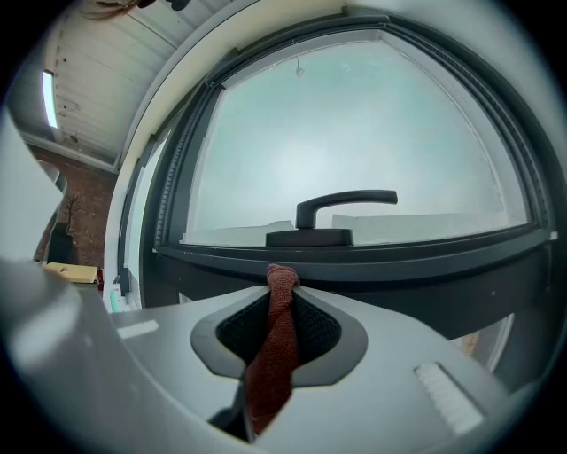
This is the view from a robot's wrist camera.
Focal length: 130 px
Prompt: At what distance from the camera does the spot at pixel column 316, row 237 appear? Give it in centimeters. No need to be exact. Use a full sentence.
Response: The depth of the spot at pixel column 316, row 237 is 16 centimeters.

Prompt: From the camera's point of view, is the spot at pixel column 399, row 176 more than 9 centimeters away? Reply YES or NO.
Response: YES

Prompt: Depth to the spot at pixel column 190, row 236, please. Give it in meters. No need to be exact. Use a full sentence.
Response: Relative to the camera, the spot at pixel column 190, row 236 sits at a depth of 0.35 meters.

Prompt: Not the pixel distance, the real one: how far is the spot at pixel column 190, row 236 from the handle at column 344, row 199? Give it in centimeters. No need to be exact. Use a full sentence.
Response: Measured in 3D, the distance from the spot at pixel column 190, row 236 to the handle at column 344, row 199 is 41 centimeters.

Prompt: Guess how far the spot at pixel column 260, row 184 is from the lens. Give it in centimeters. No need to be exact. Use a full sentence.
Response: The z-distance from the camera to the spot at pixel column 260, row 184 is 26 centimeters.

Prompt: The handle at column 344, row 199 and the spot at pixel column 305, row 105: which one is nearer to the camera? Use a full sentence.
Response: Comparing the handle at column 344, row 199 with the spot at pixel column 305, row 105, the nearer to the camera is the handle at column 344, row 199.

